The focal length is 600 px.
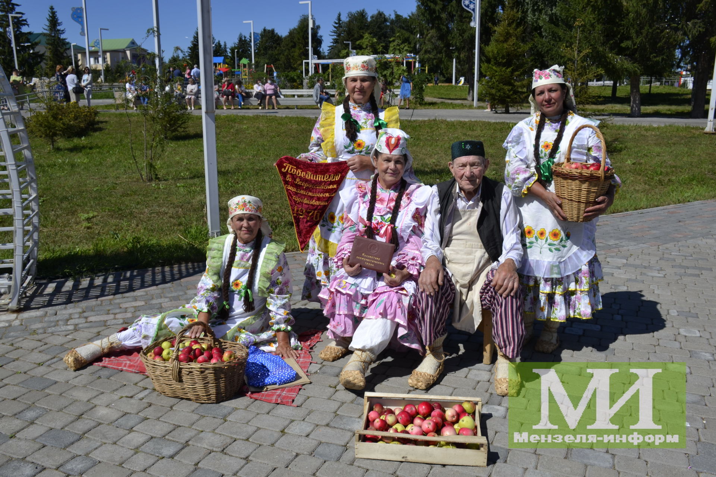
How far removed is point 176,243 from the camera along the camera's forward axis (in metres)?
8.15

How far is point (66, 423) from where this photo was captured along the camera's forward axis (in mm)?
3965

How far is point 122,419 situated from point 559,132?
148 inches

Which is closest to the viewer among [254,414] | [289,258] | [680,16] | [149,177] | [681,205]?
[254,414]

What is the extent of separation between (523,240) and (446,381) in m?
1.28

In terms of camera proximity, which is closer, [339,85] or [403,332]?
[403,332]

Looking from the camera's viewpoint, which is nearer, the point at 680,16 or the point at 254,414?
the point at 254,414

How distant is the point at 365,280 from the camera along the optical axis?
15.6 ft

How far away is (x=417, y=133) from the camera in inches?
738

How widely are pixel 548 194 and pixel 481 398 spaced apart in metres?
1.60

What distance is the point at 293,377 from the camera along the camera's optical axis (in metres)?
4.57

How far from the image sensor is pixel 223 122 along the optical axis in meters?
20.9

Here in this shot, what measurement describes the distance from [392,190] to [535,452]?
224 centimetres

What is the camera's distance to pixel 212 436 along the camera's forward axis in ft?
12.5

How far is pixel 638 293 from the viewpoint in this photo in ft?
21.7

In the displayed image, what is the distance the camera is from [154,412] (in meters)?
4.11

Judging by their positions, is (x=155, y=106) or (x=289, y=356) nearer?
(x=289, y=356)

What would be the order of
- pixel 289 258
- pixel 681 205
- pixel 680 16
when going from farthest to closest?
pixel 680 16, pixel 681 205, pixel 289 258

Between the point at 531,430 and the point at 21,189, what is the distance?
497 centimetres

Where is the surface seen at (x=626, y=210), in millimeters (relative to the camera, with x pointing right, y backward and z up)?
(4842, -10898, 501)

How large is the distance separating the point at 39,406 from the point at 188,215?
600 cm

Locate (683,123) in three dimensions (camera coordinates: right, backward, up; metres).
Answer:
(12.05, -22.39, 4.26)

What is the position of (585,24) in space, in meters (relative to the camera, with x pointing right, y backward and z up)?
(9.38, -24.95, 8.85)
